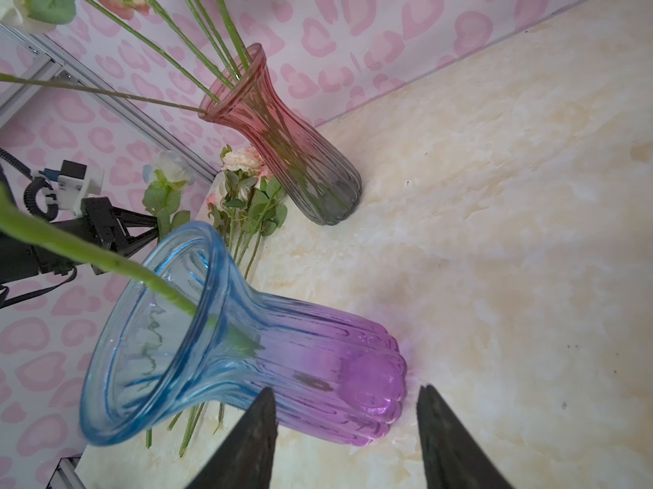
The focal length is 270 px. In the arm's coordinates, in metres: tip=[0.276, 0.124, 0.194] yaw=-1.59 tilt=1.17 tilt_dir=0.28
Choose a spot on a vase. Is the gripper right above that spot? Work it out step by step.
Vase: at (318, 177)
Spot straight below the gripper: (472, 428)
Offset right in the image ≈ -0.108 m
Offset up in the image ≈ 0.268 m
Image right, in the arm's axes = (cos(yaw), sin(yaw)) = (cos(-1.59), sin(-1.59)) = (-0.019, -1.000)
Image up, in the arm's axes = (-sin(yaw), cos(yaw)) = (1.000, -0.019)
Move = offset right × image right + offset up × image up = -0.108 × (-0.019, -1.000) + 0.268 × (1.000, -0.019) = (0.270, 0.103) m
Target = tip + move = (0.276, 0.124) + (0.270, 0.103) = (0.546, 0.227) m
Length of the move = √(0.270² + 0.103²) = 0.289 m
Lined up (within 0.02 m)? 0.289 ≥ 0.02, so no
